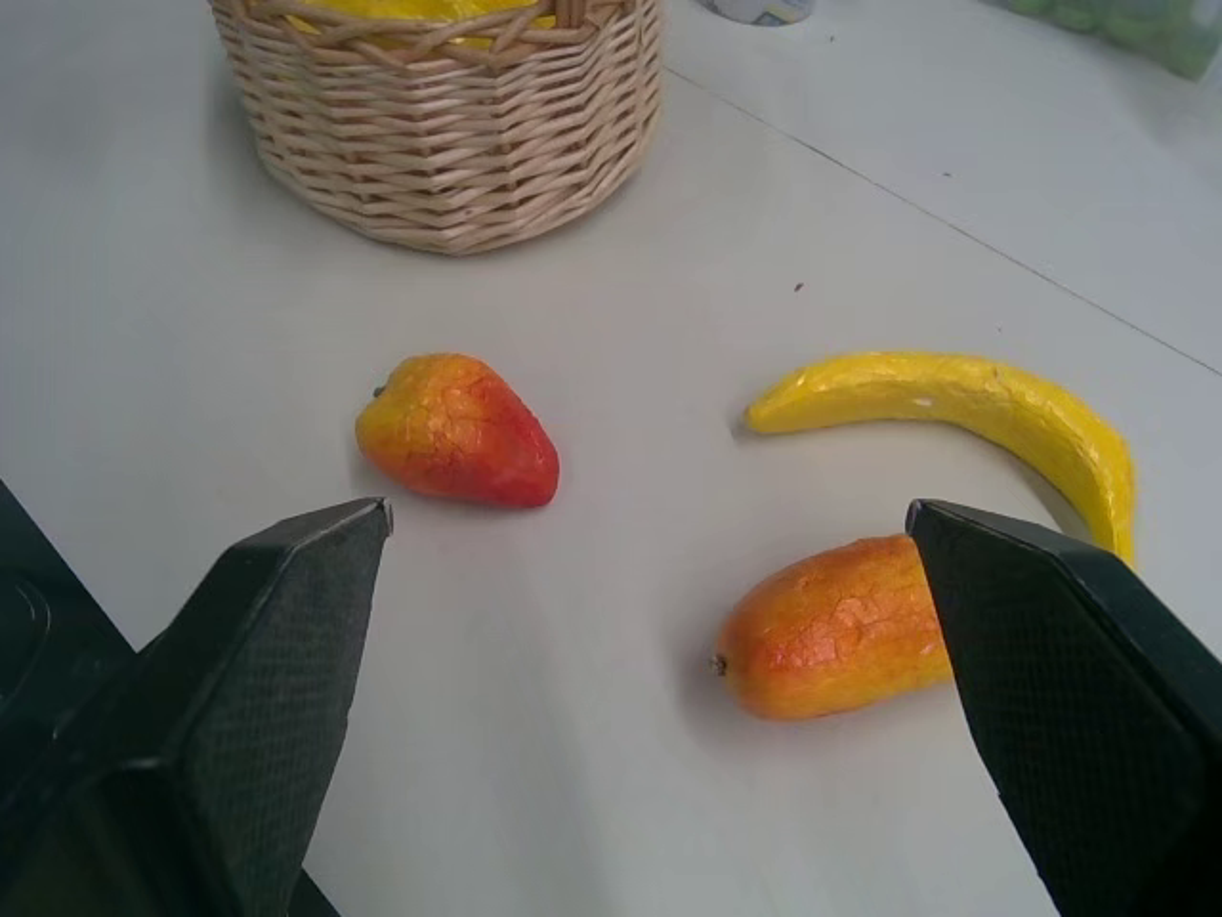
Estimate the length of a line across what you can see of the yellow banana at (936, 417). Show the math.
Actual span ≈ 12.1 cm
Opposite edges: (802, 370), (1133, 487)
Apparent span = √((1133 − 802)² + (487 − 370)²) = 351 px
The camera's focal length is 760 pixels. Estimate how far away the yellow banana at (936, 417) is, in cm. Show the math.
Depth = focal length × actual span / apparent span = 760 × 12.1 / 351 = 26.2 cm
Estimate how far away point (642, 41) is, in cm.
31.6
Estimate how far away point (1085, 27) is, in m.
0.515
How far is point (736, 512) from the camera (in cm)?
27.6
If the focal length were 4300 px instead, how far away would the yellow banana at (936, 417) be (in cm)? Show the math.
Depth = focal length × actual span / apparent span = 4300 × 12.1 / 351 = 148.2 cm
